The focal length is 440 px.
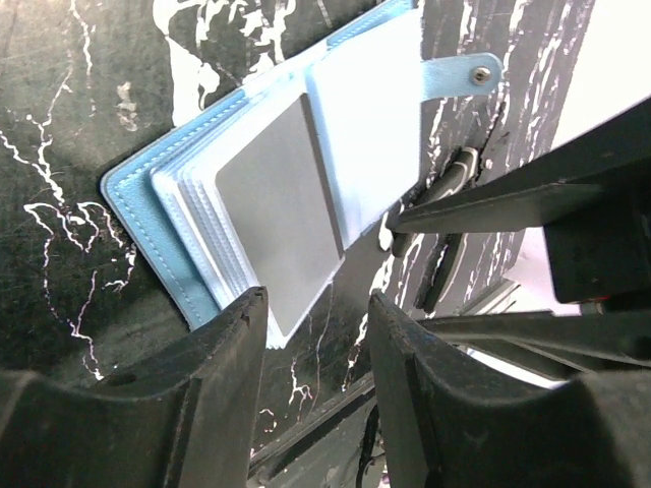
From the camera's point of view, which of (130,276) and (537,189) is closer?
(130,276)

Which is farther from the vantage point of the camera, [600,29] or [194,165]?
[600,29]

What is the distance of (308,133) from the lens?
0.546 feet

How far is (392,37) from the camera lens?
17.7cm

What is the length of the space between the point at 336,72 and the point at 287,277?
0.265 ft

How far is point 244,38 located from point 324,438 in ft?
0.86

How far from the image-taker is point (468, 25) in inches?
10.60

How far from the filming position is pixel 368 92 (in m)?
0.18

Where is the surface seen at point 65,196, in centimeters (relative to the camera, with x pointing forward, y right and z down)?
(11.7, -7.0, -1.3)

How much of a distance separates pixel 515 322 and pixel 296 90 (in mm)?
114

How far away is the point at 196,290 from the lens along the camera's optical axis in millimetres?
152

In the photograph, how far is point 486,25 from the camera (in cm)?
29.0

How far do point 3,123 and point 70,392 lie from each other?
0.297 feet

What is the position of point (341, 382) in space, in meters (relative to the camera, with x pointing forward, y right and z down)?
(0.289, 0.010, 0.091)

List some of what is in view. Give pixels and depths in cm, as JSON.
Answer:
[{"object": "table", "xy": [1, 122], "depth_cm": 10.1}, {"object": "card holder", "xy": [306, 173], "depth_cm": 17.1}]

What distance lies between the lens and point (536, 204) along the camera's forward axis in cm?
17.7

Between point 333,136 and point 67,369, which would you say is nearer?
point 67,369

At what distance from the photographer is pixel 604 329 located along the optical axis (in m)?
0.14
